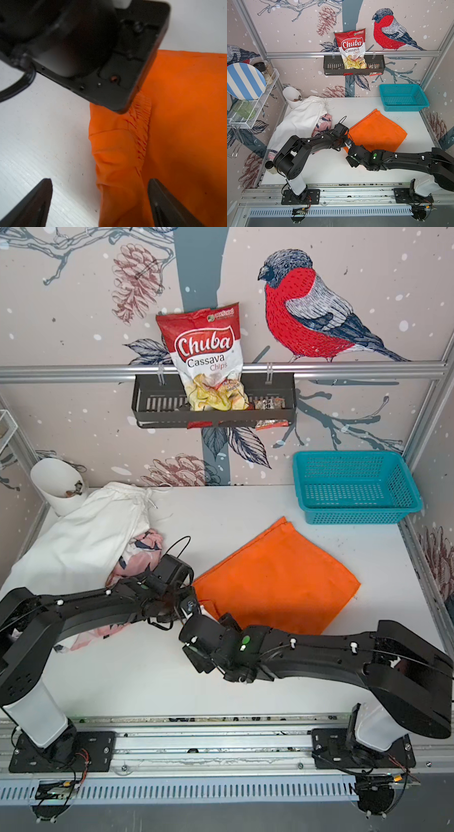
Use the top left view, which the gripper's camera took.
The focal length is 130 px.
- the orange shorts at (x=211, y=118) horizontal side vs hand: right
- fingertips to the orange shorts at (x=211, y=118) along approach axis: 10 centimeters
